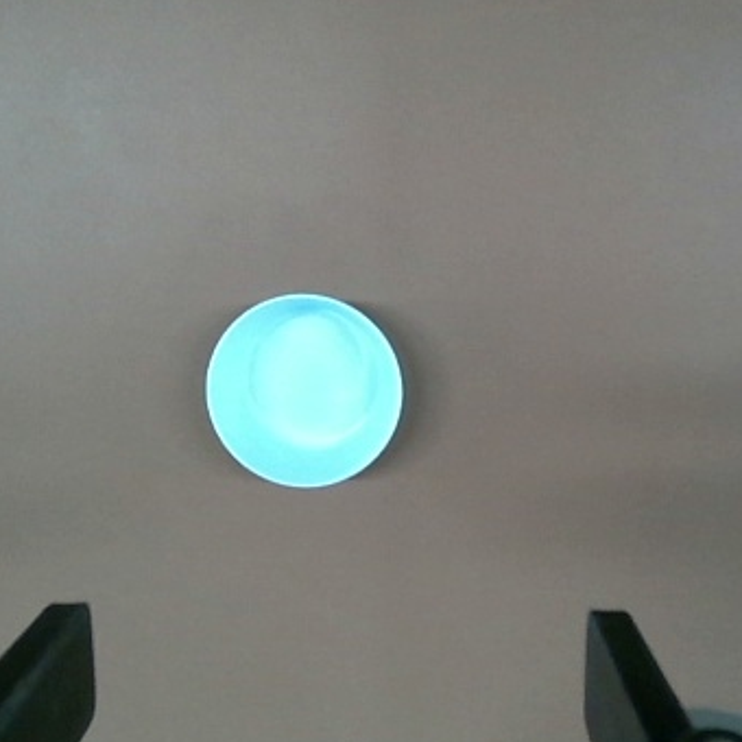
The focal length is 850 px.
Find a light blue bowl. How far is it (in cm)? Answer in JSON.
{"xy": [302, 367], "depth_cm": 55.2}
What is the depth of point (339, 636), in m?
0.574
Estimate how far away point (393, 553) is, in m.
0.566
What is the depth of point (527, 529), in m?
0.560
